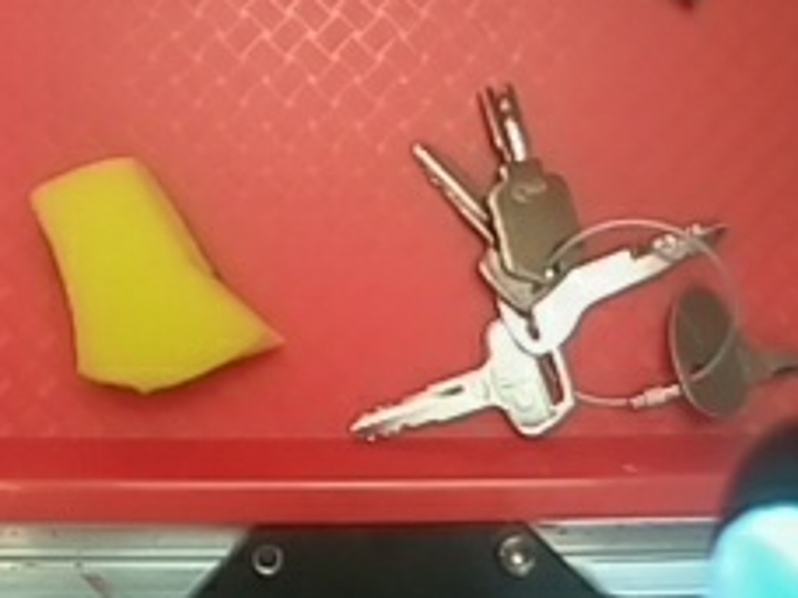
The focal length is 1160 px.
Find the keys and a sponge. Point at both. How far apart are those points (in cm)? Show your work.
Keys: at (586, 326), depth ≈ 28.7 cm
Sponge: at (141, 274), depth ≈ 25.9 cm
Gap across the image ≈ 10.8 cm
Depth gap = 28.7 - 25.9 = 2.8 cm
Distance = sqrt(gap across the image^2 + depth gap^2) = sqrt(10.8^2 + 2.8^2) = 11.2 cm
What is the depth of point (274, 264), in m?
0.289
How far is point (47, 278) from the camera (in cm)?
28.9
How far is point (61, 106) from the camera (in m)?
0.293
